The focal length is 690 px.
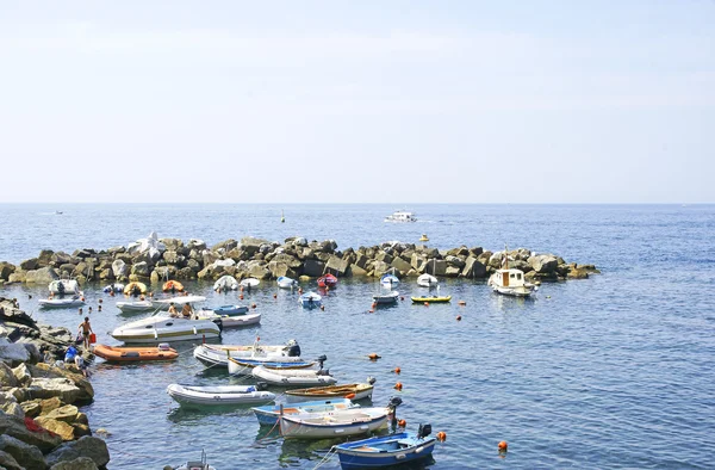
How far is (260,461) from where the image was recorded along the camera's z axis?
27.6 m

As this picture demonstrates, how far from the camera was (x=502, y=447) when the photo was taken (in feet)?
93.4

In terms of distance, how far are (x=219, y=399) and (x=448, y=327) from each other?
82.5ft

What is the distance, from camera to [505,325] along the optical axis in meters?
55.7

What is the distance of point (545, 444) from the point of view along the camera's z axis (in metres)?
29.0

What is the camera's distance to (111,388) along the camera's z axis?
37.0m

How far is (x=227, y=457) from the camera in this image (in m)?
27.8

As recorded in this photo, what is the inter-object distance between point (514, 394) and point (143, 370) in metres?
21.6

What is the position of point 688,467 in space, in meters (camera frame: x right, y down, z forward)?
(12.94, 9.07, 26.97)

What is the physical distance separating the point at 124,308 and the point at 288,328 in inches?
632

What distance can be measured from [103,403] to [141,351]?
946 centimetres

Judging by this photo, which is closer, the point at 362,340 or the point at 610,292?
the point at 362,340

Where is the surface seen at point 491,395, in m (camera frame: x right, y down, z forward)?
(6.97, 8.33, 35.84)

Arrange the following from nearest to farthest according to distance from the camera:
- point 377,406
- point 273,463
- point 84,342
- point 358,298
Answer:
point 273,463, point 377,406, point 84,342, point 358,298

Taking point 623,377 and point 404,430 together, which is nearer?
point 404,430

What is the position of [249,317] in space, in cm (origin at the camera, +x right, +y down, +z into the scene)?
(-868, 666, 5547)

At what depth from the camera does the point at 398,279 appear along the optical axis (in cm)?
7956

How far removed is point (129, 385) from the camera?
3766 centimetres

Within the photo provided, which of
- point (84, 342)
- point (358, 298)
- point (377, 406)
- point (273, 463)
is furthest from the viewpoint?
point (358, 298)

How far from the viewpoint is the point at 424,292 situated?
7250 cm

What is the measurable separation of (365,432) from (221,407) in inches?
315

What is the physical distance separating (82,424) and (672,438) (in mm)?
24929

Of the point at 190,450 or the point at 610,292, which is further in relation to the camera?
the point at 610,292
